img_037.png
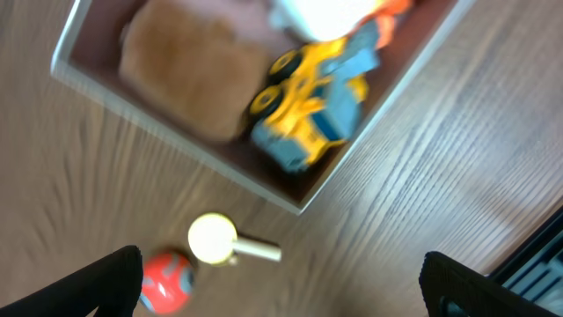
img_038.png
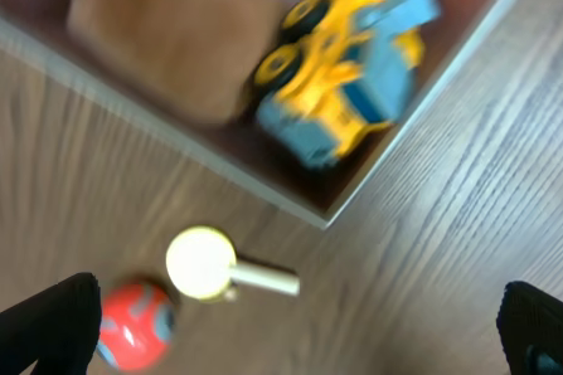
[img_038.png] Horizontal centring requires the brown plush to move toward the right.
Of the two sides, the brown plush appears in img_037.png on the left.
